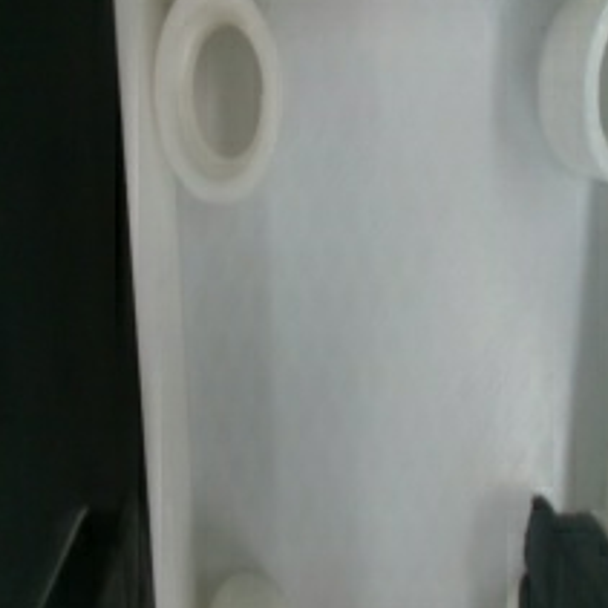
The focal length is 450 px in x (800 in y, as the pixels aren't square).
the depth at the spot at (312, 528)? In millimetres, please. The camera is 168 mm from the spot at (312, 528).
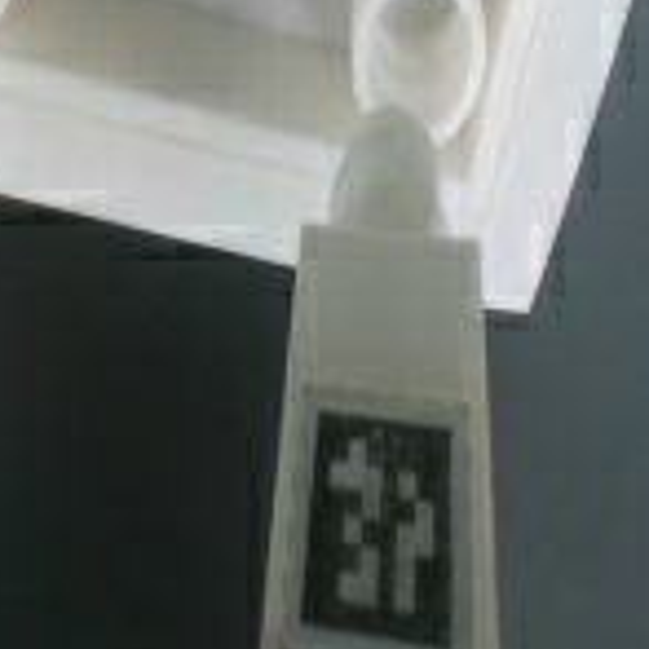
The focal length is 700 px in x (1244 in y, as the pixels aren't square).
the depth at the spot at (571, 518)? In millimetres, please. The camera is 302 mm from the spot at (571, 518).
